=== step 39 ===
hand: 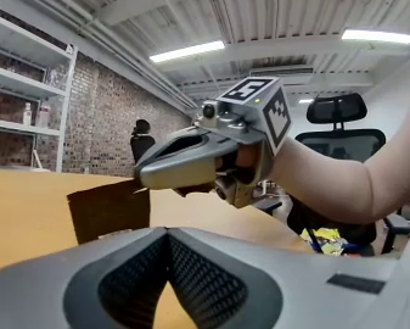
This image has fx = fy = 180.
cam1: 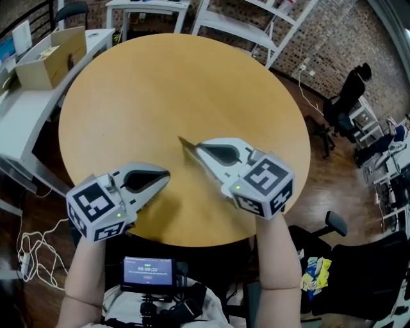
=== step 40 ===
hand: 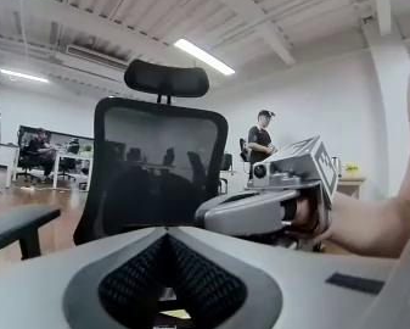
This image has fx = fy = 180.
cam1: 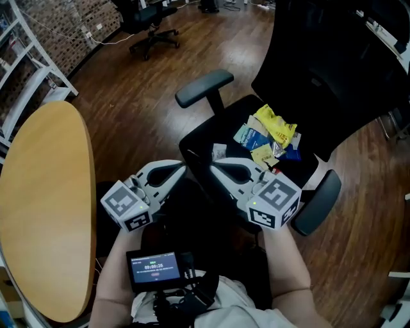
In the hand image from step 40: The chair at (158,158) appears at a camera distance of 63 cm.
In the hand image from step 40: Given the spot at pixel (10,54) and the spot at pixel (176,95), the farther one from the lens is the spot at pixel (10,54).
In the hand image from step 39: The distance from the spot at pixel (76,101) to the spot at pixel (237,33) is 285 cm.
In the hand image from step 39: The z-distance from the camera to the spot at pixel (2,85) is 97 cm.
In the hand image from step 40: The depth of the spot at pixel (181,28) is 249 cm.
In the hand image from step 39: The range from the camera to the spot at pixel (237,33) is 273 cm.
